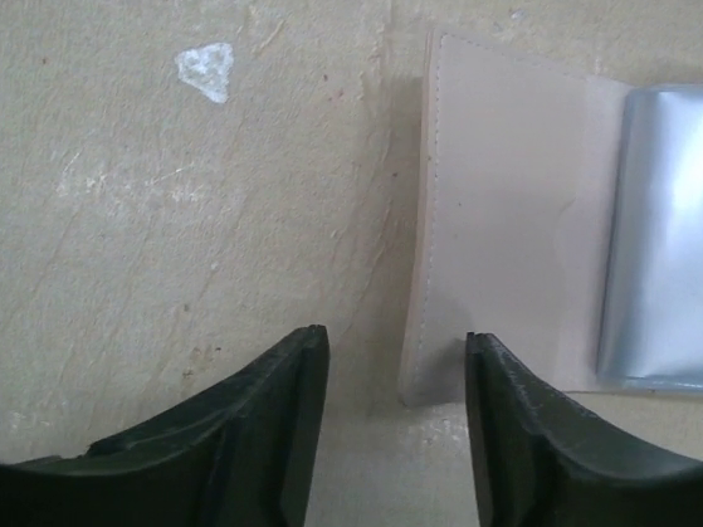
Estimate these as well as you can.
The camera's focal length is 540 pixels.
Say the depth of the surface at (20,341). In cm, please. Roughly 16.6 centimeters.
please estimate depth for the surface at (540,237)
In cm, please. Estimated at 17.3 centimeters.
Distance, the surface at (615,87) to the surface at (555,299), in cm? roughly 7.5 centimeters
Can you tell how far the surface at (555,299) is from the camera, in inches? It's 6.9 inches away.
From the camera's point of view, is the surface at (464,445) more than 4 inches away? Yes.
